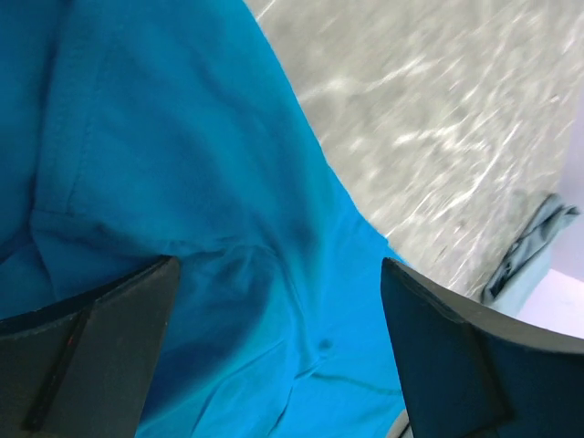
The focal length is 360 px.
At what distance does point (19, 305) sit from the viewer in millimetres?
113

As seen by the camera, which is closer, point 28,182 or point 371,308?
point 28,182

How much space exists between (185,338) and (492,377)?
139mm

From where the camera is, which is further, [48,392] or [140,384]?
[140,384]

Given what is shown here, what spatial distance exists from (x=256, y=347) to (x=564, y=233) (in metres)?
0.81

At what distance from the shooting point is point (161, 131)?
12.7cm

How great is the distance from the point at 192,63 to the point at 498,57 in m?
0.26

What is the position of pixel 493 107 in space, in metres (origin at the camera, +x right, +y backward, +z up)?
(0.176, -0.308, 0.099)

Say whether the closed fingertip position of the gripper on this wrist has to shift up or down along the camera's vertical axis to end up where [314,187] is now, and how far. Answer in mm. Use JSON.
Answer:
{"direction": "up", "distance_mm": 35}

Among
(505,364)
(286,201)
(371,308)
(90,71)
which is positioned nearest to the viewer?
(505,364)

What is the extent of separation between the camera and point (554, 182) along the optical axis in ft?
2.01

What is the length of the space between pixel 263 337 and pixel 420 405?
11.1cm

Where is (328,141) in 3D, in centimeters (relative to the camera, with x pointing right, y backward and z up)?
(2.0, -18.7, 4.2)

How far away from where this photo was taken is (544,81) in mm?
365

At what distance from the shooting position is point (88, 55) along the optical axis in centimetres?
10.3

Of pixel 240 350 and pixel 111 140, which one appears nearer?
pixel 111 140

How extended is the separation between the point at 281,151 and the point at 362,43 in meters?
0.07

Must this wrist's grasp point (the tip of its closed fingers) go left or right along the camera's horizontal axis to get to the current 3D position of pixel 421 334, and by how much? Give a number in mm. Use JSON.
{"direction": "right", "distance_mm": 43}

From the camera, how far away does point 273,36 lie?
13.9 centimetres

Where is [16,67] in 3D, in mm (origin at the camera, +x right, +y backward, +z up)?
(-72, -93, 40)

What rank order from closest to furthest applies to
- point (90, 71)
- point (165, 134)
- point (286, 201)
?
point (90, 71), point (165, 134), point (286, 201)

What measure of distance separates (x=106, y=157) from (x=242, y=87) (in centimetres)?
5.6

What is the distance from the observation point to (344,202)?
0.22 meters

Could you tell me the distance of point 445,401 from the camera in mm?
84

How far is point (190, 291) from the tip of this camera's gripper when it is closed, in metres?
0.04

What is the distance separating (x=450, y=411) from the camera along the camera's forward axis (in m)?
0.08

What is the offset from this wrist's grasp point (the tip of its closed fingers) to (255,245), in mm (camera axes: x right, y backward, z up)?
(-12, -26, 6)
